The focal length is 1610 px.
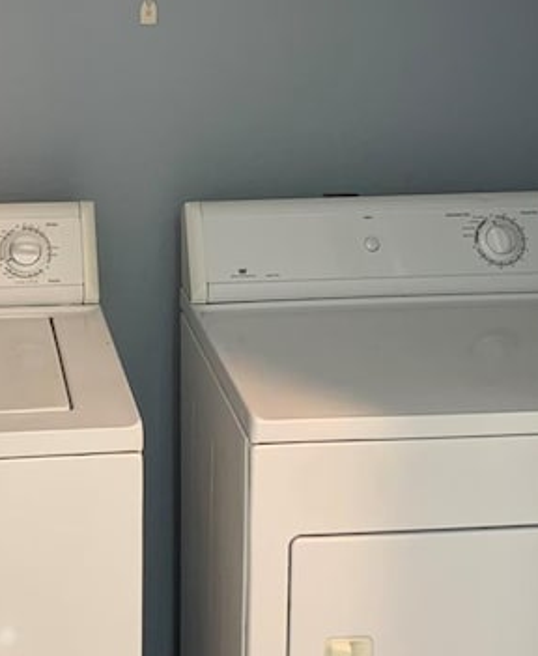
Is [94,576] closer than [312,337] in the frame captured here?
Yes

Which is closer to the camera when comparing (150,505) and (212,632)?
(212,632)

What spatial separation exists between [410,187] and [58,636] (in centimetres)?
115

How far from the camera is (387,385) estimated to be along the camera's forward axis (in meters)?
2.17

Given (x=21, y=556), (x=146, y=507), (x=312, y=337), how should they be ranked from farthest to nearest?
(x=146, y=507) > (x=312, y=337) > (x=21, y=556)

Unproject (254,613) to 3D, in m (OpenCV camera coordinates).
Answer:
(-0.02, 0.37, 2.08)

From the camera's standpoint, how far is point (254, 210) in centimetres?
263

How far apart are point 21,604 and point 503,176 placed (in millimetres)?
1277

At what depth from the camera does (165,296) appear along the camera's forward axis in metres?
2.79

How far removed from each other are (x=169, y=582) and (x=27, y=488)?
995mm

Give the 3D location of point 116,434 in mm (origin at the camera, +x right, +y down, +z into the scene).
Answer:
(-187, 131, 1966)

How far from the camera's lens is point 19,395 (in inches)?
81.6

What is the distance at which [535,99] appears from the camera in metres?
2.83

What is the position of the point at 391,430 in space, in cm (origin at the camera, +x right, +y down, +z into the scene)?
(15, 13, 205)

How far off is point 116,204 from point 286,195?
0.29 m

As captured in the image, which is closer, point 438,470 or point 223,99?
point 438,470

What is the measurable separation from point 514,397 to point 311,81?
84 cm

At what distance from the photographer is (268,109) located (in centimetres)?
274

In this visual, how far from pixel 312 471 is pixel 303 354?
32 cm

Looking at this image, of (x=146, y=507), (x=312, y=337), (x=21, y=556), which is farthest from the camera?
(x=146, y=507)

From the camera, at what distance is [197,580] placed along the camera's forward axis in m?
2.59

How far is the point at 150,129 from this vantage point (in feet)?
8.89

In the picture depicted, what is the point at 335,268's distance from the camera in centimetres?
262
